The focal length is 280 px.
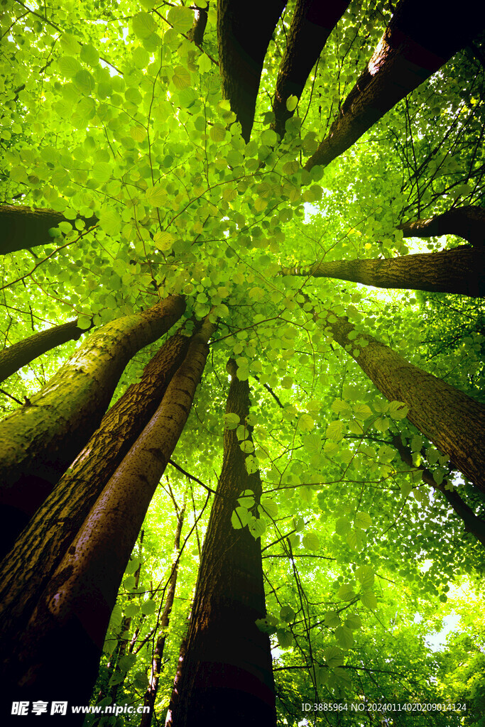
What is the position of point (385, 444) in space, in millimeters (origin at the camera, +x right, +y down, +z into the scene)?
(3358, 1896, 6625)

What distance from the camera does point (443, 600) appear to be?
5762 millimetres

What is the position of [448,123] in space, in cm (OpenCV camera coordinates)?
(393, -458, 537)

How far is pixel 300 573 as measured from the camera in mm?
7586

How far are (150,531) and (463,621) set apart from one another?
54.6ft

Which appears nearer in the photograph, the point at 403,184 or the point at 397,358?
the point at 397,358

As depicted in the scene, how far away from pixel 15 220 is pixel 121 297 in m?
1.72

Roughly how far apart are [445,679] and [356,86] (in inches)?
622

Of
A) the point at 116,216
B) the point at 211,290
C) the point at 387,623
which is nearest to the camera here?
the point at 116,216

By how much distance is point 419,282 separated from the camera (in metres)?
3.68

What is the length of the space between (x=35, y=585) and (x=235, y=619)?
1582 millimetres

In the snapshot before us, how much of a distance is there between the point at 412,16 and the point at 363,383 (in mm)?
5481

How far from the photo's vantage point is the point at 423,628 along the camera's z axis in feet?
35.6

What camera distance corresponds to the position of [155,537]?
27.9ft

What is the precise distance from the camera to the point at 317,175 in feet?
6.41

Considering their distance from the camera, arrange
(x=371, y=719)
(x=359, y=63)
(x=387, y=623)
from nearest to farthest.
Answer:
(x=371, y=719), (x=359, y=63), (x=387, y=623)

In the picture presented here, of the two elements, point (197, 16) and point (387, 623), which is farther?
point (387, 623)

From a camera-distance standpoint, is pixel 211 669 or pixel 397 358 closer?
pixel 211 669

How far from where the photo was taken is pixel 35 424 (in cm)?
127

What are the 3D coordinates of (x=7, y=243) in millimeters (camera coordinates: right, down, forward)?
(-2547, -1296, 3051)

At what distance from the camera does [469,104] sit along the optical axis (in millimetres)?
4848

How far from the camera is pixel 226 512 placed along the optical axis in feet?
9.88

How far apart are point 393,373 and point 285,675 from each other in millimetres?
6293
